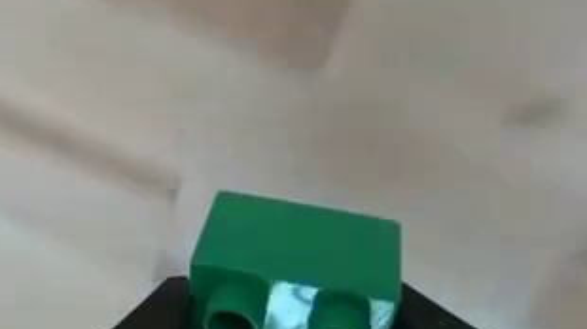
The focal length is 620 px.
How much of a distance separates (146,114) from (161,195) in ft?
0.08

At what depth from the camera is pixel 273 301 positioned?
89mm

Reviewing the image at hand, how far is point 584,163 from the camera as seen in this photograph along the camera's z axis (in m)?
0.14

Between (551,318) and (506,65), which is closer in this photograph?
(506,65)

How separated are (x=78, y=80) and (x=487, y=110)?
0.11 m

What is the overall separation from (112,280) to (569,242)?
0.439ft

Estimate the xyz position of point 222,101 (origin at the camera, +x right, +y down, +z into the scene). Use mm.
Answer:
(-19, -16, 158)

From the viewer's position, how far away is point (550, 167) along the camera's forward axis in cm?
14.6

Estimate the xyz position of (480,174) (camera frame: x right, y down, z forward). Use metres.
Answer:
(0.044, 0.003, 0.151)

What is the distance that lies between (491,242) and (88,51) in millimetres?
115

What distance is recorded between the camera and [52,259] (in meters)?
0.20

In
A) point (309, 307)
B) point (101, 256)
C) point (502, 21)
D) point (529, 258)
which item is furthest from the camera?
point (101, 256)

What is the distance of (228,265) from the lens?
0.09 metres

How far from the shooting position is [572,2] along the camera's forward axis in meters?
0.13

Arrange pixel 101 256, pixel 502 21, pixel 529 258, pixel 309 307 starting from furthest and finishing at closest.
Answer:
1. pixel 101 256
2. pixel 529 258
3. pixel 502 21
4. pixel 309 307

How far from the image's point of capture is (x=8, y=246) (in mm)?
201

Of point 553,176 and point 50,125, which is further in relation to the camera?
point 50,125

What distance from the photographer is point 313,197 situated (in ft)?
0.54

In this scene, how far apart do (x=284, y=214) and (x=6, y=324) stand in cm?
16.9

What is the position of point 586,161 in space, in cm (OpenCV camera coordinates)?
(6.4, 0.0, 14.4)

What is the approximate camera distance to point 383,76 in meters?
0.15

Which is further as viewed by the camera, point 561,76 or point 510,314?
point 510,314

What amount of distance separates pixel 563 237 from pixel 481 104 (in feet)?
0.13
